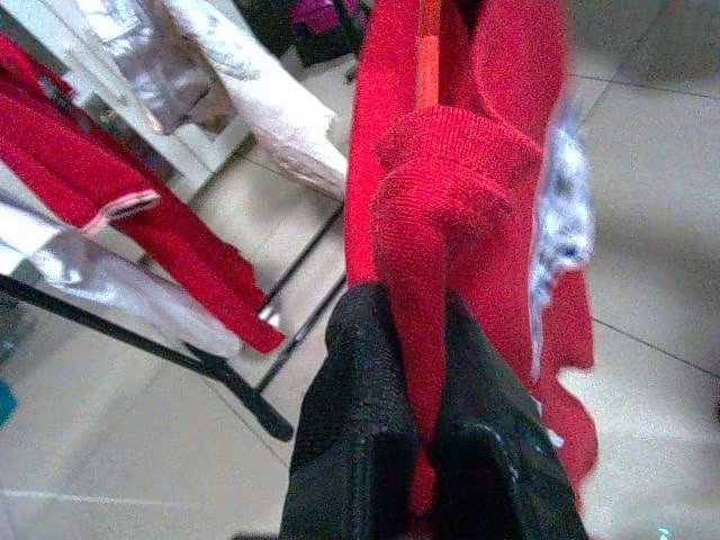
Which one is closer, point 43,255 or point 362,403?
point 362,403

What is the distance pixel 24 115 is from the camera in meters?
0.43

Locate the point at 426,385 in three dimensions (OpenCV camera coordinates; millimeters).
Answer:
(9, 15, 63)

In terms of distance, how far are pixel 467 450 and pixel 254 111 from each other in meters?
0.60

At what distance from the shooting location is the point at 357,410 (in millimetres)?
57

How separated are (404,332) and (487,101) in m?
0.05

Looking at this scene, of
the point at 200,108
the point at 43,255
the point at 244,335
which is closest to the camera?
the point at 43,255

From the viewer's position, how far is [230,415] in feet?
3.25

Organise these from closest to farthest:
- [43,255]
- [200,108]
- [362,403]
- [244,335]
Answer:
[362,403]
[43,255]
[200,108]
[244,335]

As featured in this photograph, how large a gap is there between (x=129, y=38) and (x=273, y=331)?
58.3 centimetres

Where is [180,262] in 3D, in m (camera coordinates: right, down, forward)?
(-0.289, -0.019, 0.713)

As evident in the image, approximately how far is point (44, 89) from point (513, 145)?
2.255 ft

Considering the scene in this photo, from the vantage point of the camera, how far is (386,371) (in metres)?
0.06

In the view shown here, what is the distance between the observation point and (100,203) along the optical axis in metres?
0.50

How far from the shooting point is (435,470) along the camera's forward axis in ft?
0.20

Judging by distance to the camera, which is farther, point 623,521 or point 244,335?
point 244,335

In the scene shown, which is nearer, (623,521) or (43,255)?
(43,255)

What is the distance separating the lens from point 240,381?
1.04 metres

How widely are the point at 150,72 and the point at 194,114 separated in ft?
0.36

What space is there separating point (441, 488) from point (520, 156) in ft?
0.16

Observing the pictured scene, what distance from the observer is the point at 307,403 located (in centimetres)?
6.9

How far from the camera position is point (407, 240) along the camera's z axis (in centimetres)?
6.2

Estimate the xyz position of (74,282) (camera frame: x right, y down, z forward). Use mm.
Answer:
(-364, 10, 569)
